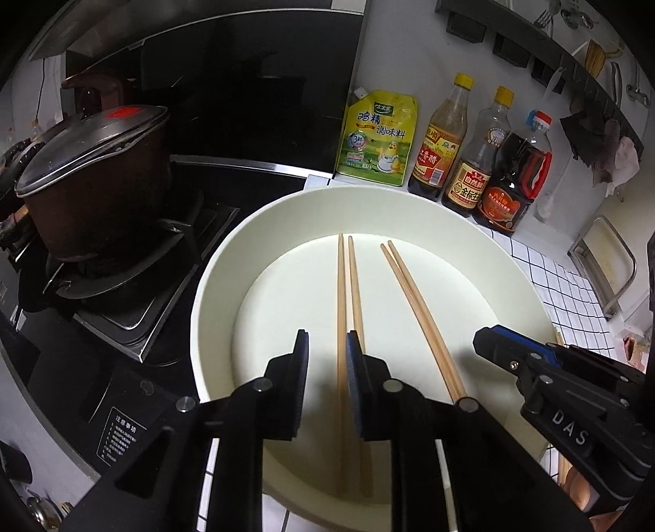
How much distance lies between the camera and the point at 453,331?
0.21 metres

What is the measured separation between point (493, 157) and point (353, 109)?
0.26m

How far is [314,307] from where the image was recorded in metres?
0.20

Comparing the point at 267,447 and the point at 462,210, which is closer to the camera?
the point at 267,447

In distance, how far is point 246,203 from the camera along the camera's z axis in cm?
33.6

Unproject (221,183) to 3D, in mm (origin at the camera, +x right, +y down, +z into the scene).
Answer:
(-172, -150, 367)

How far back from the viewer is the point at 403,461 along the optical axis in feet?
0.15

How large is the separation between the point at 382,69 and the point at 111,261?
1.567ft

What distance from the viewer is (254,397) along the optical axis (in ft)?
0.24

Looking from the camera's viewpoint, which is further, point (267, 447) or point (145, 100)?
point (145, 100)

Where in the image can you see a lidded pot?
(94, 164)

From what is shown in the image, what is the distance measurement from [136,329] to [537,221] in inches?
29.19

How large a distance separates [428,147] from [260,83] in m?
0.29

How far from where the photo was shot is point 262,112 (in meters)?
0.34

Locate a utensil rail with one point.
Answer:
(574, 67)

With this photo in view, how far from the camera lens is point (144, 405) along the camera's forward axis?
143mm

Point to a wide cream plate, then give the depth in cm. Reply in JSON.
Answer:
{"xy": [217, 262], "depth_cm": 15.0}

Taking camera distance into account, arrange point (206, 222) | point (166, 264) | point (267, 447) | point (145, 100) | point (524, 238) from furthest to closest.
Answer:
point (524, 238) → point (145, 100) → point (206, 222) → point (166, 264) → point (267, 447)

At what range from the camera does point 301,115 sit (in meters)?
0.34

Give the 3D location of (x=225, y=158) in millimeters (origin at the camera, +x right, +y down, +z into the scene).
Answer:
(-192, -223, 413)
